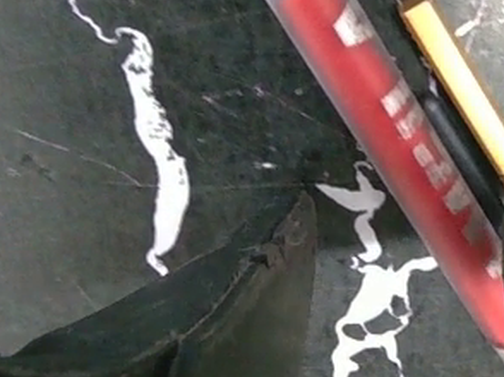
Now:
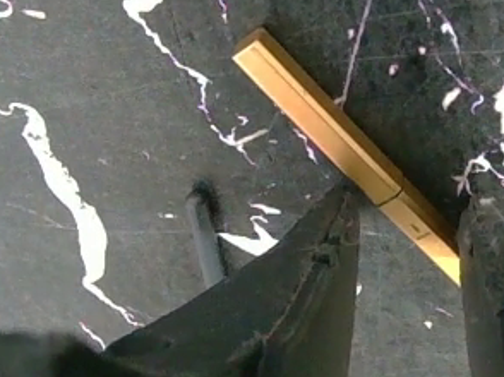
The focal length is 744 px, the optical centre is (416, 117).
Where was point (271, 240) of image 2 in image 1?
[371, 191]
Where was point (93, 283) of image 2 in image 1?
[159, 257]
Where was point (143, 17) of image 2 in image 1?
out of view
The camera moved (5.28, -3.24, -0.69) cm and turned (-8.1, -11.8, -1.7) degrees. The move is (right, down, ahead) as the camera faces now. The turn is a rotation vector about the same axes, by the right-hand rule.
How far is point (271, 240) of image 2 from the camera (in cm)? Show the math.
In image 1: (371, 191)
Lens distortion: small
Without the rotation = (371, 191) rotated by (8.1, 11.8, 1.7) degrees = (525, 86)
Disparity in x = 525 − 271 = 254 px
Pixels from centre = 525 − 416 = 109 px
Depth = (focal length × move right − pixels from centre × move ahead) / disparity = (744 × 5.28 − 109 × (-0.69)) / 254 = (3928.32 − (-75.21)) / 254 = 4003.53 / 254 = 15.8 cm
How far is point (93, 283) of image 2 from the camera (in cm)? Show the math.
In image 1: (159, 257)
Lens distortion: small
Without the rotation = (159, 257) rotated by (8.1, 11.8, 1.7) degrees = (322, 141)
Disparity in x = 322 − 93 = 229 px
Pixels from centre = 322 − 416 = -94 px
Depth = (focal length × move right − pixels from centre × move ahead) / disparity = (744 × 5.28 − (-94) × (-0.69)) / 229 = (3928.32 − 64.86) / 229 = 3863.46 / 229 = 16.9 cm
